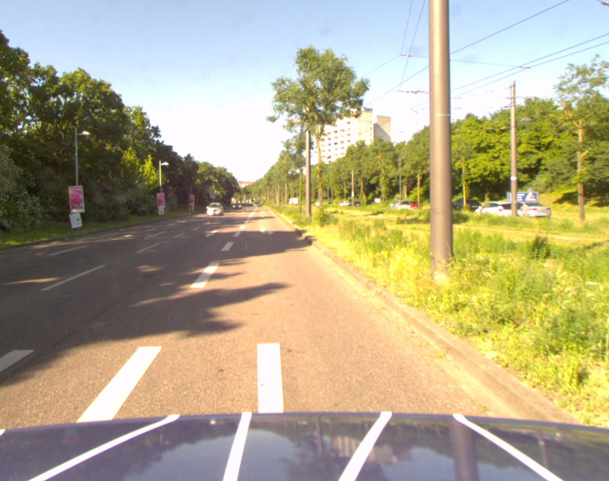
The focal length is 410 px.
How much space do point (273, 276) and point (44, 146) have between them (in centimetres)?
2588

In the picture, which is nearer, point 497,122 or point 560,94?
point 560,94

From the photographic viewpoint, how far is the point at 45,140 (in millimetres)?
29170

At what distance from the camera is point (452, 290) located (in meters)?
6.21

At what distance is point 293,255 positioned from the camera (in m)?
12.7

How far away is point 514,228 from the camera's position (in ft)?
66.4

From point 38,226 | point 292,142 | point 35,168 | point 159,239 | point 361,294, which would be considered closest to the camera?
point 361,294

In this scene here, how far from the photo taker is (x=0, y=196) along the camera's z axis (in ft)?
69.5

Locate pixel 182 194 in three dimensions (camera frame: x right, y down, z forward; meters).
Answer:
(-22.11, -8.13, 71.01)

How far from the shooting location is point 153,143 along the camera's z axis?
54381 mm

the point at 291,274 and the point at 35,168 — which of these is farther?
the point at 35,168

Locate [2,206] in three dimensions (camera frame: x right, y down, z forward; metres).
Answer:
(-16.18, -1.74, 19.94)

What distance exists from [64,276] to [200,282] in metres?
3.74

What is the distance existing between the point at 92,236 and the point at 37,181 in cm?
988

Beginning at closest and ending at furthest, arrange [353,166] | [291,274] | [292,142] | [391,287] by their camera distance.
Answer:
[391,287] < [291,274] < [292,142] < [353,166]

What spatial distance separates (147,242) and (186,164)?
140 feet

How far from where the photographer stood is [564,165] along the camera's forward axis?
39.2 metres

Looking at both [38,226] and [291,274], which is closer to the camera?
[291,274]

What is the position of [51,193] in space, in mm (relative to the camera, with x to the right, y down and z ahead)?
(-17456, -3213, 26017)

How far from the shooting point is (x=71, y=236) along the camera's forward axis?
2090 centimetres

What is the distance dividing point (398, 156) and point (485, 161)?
9.14 meters

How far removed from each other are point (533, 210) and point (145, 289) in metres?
28.8

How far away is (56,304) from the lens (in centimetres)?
688
